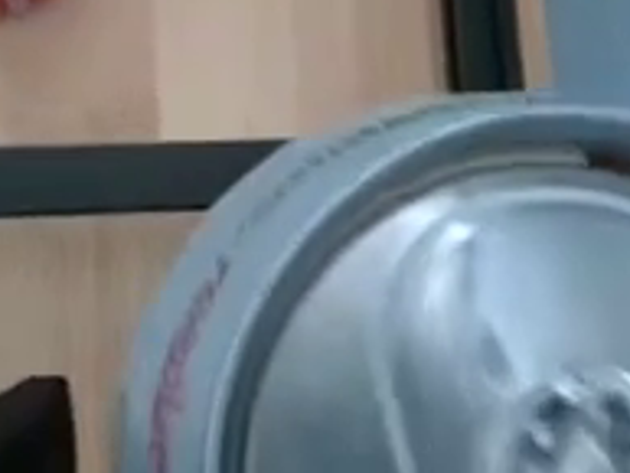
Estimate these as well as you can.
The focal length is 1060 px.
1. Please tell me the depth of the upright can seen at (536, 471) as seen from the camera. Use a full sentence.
Looking through the camera, the upright can seen at (536, 471) is about 7.7 cm away.
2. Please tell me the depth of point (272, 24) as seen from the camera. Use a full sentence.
Looking through the camera, point (272, 24) is about 35.5 cm away.
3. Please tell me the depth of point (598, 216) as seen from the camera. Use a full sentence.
Looking through the camera, point (598, 216) is about 8.2 cm away.
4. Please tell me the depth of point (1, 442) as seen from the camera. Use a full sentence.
Looking through the camera, point (1, 442) is about 8.9 cm away.
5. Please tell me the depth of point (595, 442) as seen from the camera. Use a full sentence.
Looking through the camera, point (595, 442) is about 7.8 cm away.
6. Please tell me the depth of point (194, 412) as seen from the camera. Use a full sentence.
Looking through the camera, point (194, 412) is about 7.8 cm away.
